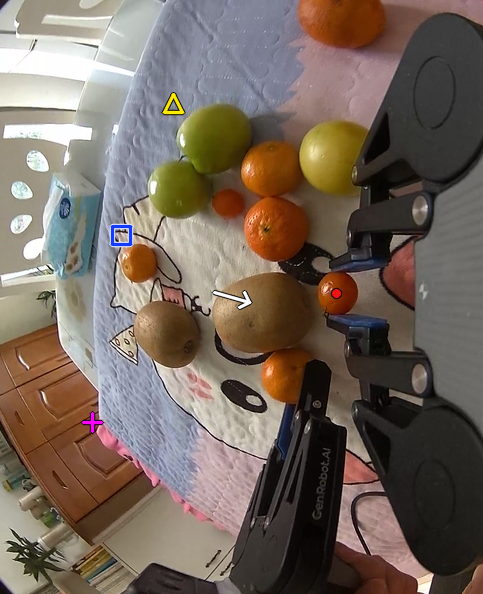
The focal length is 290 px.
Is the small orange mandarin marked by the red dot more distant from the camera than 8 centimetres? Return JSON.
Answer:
{"result": true}
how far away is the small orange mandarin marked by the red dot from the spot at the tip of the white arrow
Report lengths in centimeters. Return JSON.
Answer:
{"result_cm": 6.2}
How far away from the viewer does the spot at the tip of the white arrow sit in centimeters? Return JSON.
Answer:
{"result_cm": 17.5}
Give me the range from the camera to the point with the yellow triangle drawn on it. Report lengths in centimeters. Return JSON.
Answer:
{"result_cm": 21.4}
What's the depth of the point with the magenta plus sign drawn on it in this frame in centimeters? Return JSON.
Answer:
{"result_cm": 113.5}
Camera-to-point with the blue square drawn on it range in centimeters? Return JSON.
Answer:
{"result_cm": 28.5}
